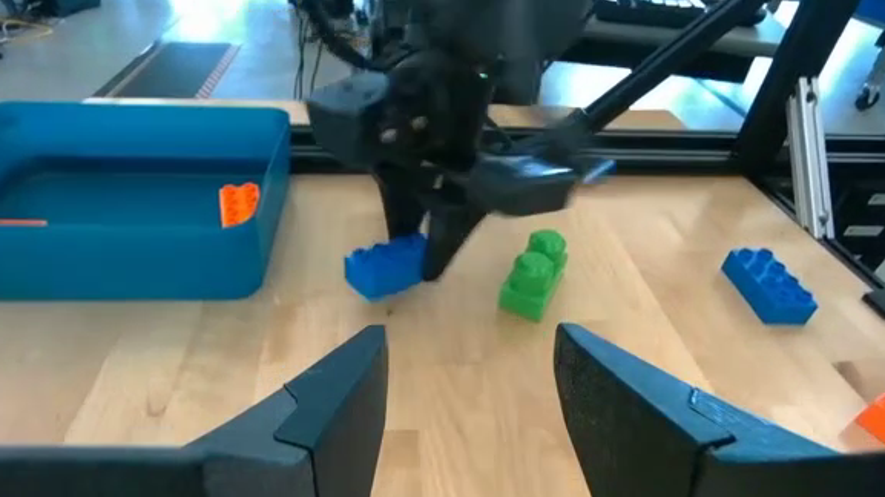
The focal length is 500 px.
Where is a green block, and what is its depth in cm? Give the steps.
Location: (528, 292)
Edges: (515, 314), (556, 233)
Size in the image = sqrt((556 - 515)^2 + (314 - 233)^2) = 91 px
Real size: about 6.6 cm
Distance from the camera = focal length * real size / size in the image = 500 * 6.6 / 91 = 36.3 cm
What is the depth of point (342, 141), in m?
0.258
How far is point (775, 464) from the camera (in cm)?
4.7
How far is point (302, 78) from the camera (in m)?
2.930
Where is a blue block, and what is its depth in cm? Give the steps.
Location: (384, 264)
Edges: (347, 280), (422, 260)
Size in the image = sqrt((422 - 347)^2 + (280 - 260)^2) = 78 px
Real size: about 5.1 cm
Distance from the camera = focal length * real size / size in the image = 500 * 5.1 / 78 = 32.7 cm
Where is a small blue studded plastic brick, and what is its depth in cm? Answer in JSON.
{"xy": [783, 302], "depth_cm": 34.7}
